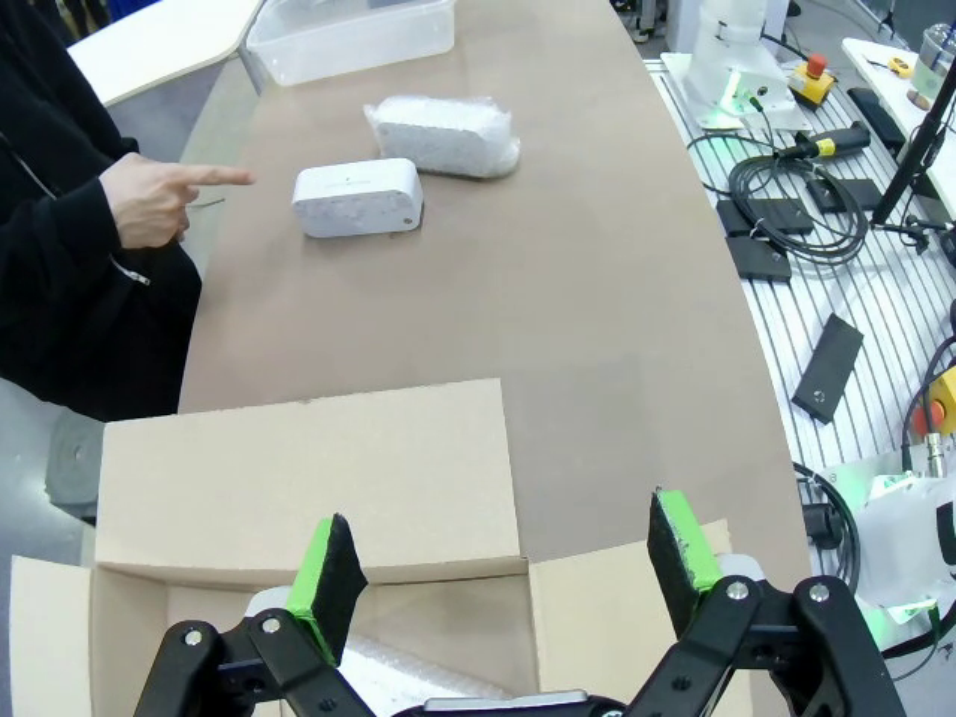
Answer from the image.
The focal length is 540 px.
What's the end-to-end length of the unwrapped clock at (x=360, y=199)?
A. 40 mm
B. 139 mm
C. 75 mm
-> B
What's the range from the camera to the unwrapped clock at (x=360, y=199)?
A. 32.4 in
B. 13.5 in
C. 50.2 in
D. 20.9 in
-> D
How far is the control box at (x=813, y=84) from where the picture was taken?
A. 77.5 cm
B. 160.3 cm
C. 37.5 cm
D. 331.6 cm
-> A
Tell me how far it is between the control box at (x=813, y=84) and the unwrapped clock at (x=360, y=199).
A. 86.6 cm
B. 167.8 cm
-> A
